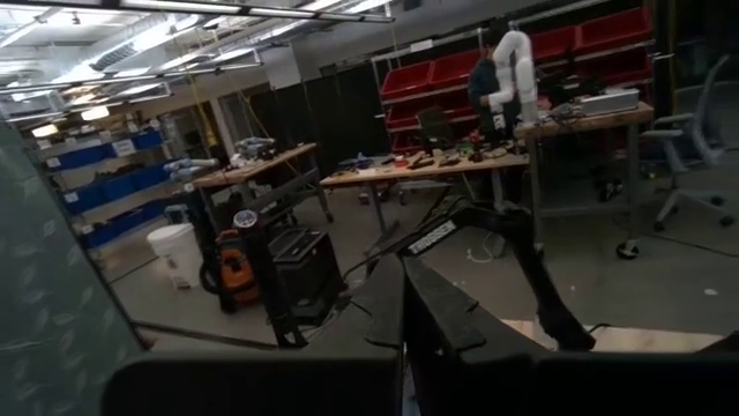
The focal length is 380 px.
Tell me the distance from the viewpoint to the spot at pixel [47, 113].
Its depth is about 469cm.
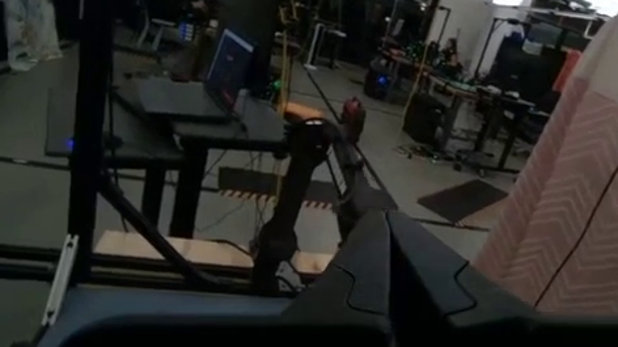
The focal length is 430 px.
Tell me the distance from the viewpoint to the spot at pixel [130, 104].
Its depth is about 153cm.
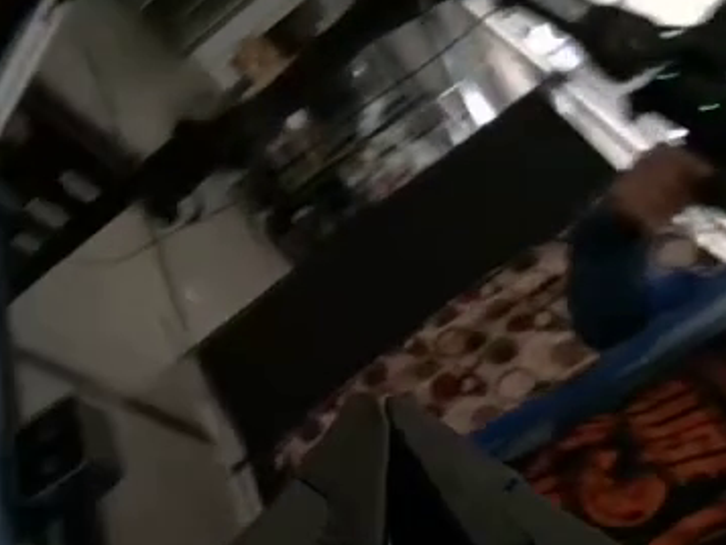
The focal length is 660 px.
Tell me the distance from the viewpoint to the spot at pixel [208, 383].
Its depth is about 254cm.
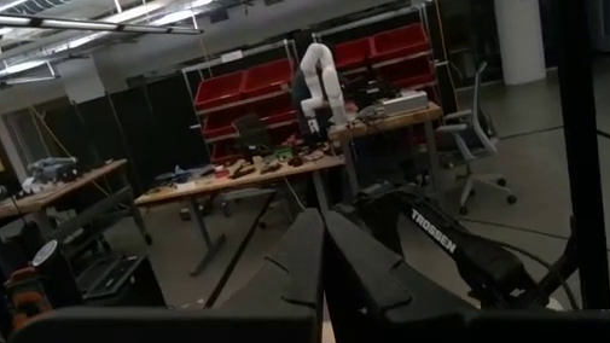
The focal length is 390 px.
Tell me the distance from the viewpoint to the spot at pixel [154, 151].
Its depth is about 449cm.
